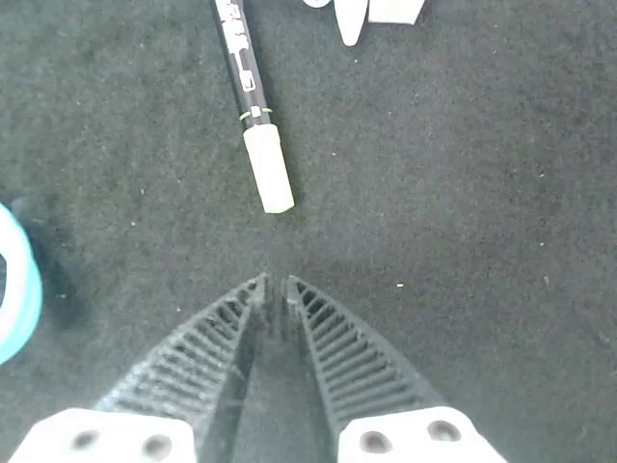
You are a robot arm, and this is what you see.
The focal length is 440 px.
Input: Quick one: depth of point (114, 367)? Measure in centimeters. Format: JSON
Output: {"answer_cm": 13.8}
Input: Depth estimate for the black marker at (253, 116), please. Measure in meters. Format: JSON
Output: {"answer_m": 0.135}
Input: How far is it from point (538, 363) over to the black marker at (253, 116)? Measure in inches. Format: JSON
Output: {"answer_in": 4.7}
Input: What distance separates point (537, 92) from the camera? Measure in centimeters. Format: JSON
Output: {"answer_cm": 14.7}
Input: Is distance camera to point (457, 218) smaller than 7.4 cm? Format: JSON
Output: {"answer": false}
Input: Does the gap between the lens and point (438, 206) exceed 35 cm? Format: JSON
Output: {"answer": false}
